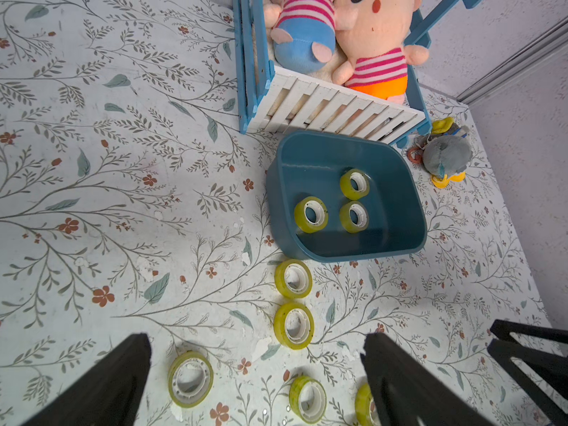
camera proximity the box at pixel (x=311, y=173) vs point (x=226, y=321): Point (x=226, y=321).
point (x=503, y=384) depth estimate: 475 millimeters.
farther target (point (x=349, y=78), point (x=498, y=368)): Point (x=498, y=368).
camera depth of point (x=309, y=91): 325 millimeters.
the box at pixel (x=311, y=173)–point (x=490, y=391) distance: 475 millimeters.
